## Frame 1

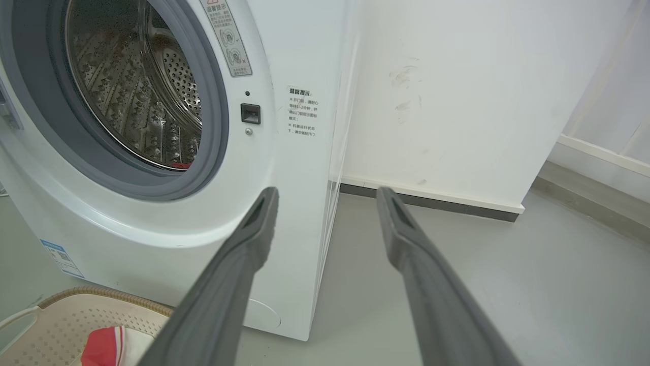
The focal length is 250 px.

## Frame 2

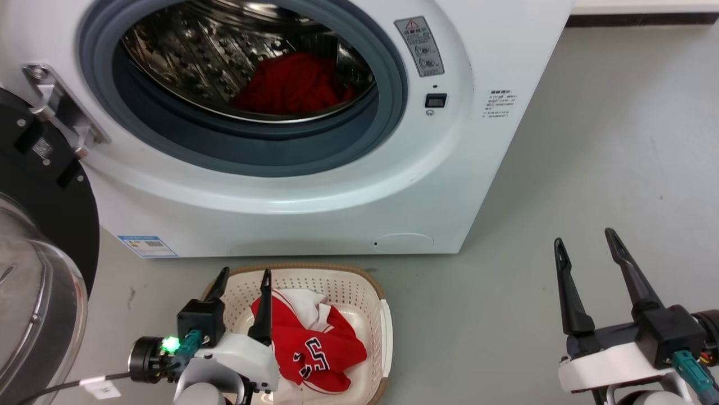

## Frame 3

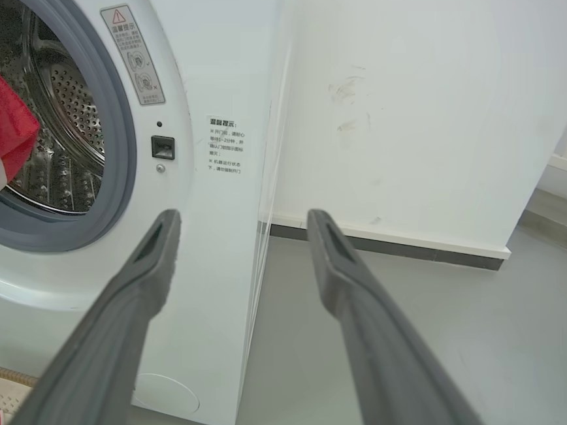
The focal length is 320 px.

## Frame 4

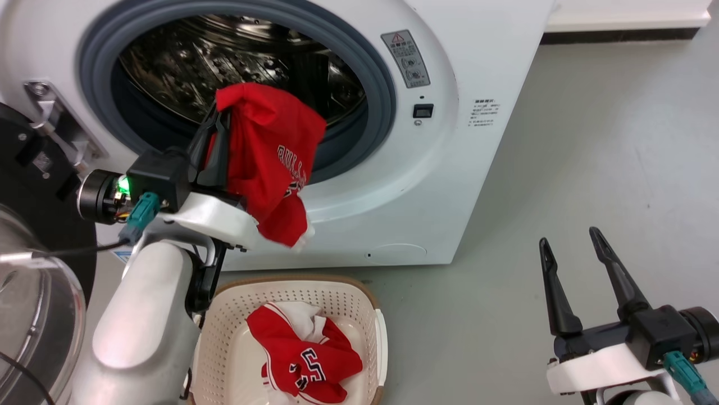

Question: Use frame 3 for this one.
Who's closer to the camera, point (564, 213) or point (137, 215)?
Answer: Comparing point (564, 213) and point (137, 215), the smaller distance from the camera belongs to point (137, 215).

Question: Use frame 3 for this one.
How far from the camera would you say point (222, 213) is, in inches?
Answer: The scene depth at point (222, 213) is 12.0 inches.

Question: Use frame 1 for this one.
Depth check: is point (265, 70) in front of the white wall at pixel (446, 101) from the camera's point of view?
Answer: Yes

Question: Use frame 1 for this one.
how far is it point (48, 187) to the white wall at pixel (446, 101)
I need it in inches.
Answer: Going straight from point (48, 187) to the white wall at pixel (446, 101) covers 38.8 inches.

